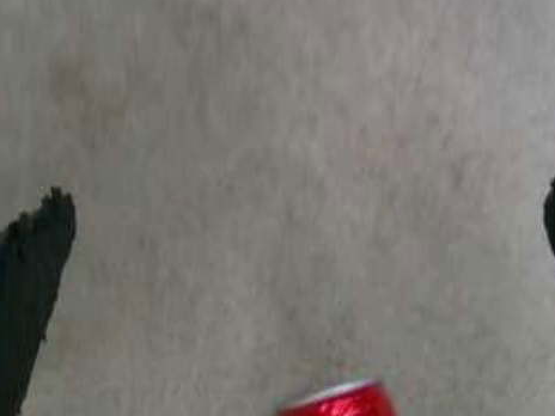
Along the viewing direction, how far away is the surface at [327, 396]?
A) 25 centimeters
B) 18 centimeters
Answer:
A) 25 centimeters
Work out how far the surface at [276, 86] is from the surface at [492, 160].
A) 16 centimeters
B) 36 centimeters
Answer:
A) 16 centimeters
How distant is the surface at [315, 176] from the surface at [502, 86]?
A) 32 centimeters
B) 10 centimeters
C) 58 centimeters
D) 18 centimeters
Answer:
D) 18 centimeters
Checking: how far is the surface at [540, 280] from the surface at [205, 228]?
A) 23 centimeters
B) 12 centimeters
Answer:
A) 23 centimeters
